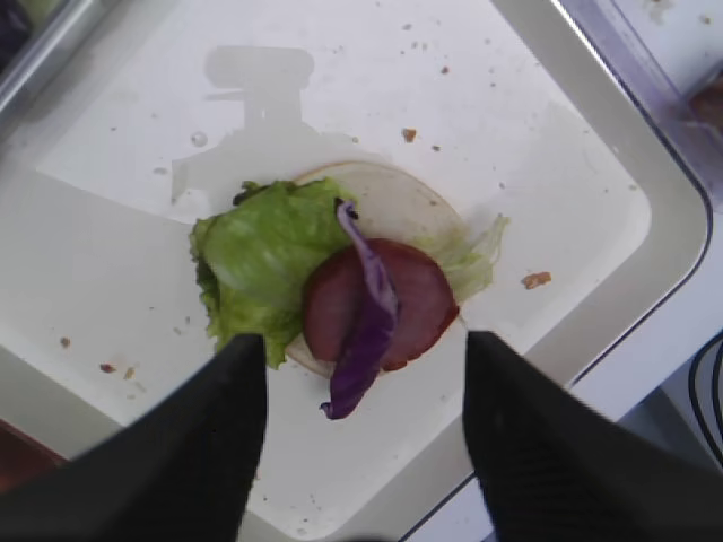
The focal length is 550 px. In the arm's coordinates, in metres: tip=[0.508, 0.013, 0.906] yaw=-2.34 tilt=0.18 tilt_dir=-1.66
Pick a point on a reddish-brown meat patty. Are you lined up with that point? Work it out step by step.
Reddish-brown meat patty: at (334, 287)
Going straight down, the gripper lands at: (332, 269)
Error right in the image ≈ 0.001 m
Error up in the image ≈ -0.006 m
Image right, in the arm's axes = (cos(yaw), sin(yaw)) = (cos(-2.34), sin(-2.34)) = (-0.696, -0.718)
Image up, in the arm's axes = (-sin(yaw), cos(yaw)) = (0.718, -0.696)
Move = error right × image right + error up × image up = 0.001 × (-0.696, -0.718) + (-0.006) × (0.718, -0.696) = (-0.005, 0.003) m
Goal = tip + move = (0.508, 0.013) + (-0.005, 0.003) = (0.503, 0.016) m
Length of the move = √((-0.005)² + 0.003²) = 0.006 m
Lined up (within 0.02 m)? 0.006 < 0.02, so yes
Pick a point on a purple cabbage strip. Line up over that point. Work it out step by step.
Purple cabbage strip: at (357, 367)
Going straight down, the gripper lands at: (332, 269)
Error right in the image ≈ 0.009 m
Error up in the image ≈ -0.039 m
Image right, in the arm's axes = (cos(yaw), sin(yaw)) = (cos(-2.34), sin(-2.34)) = (-0.696, -0.718)
Image up, in the arm's axes = (-sin(yaw), cos(yaw)) = (0.718, -0.696)
Move = error right × image right + error up × image up = 0.009 × (-0.696, -0.718) + (-0.039) × (0.718, -0.696) = (-0.034, 0.021) m
Goal = tip + move = (0.508, 0.013) + (-0.034, 0.021) = (0.474, 0.034) m
Length of the move = √((-0.034)² + 0.021²) = 0.040 m
Lined up to begin with (within 0.02 m)? 0.040 ≥ 0.02, so no
